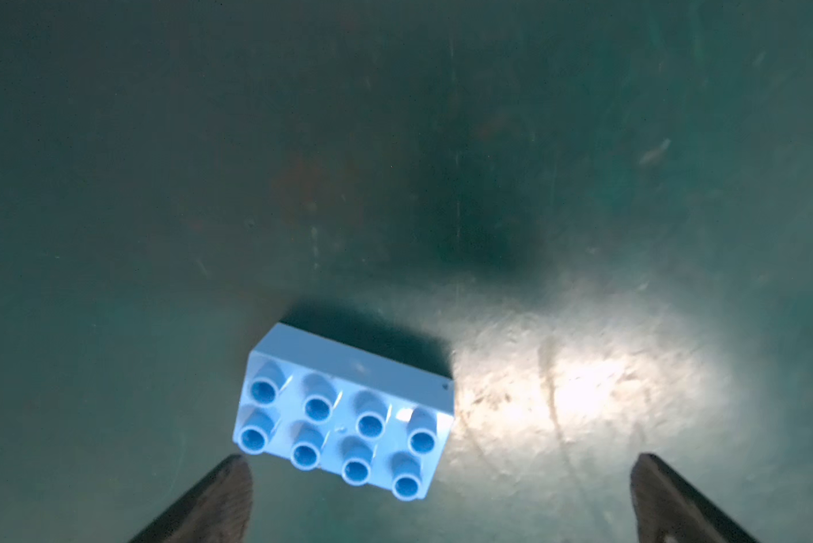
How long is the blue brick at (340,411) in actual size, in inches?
About 2.3 inches, I think.
